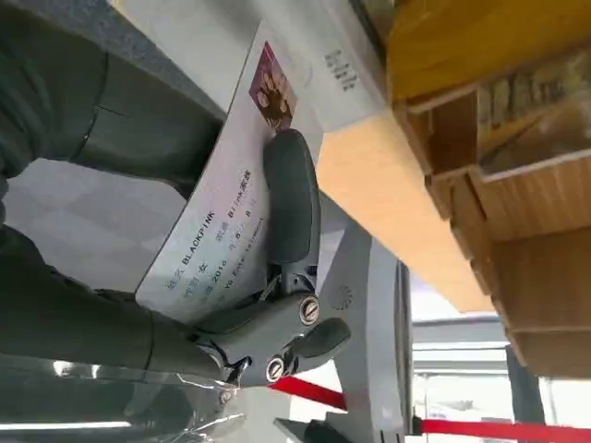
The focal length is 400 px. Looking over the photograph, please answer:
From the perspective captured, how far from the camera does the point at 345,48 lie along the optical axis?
0.169m

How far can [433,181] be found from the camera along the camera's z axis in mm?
168

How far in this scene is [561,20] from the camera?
12.8cm

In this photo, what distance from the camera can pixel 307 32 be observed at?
0.166 metres

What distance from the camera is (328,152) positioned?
0.287 meters

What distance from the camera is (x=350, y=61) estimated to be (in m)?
0.174

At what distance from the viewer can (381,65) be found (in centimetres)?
18.3

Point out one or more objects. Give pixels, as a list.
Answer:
- white printed card (208, 242)
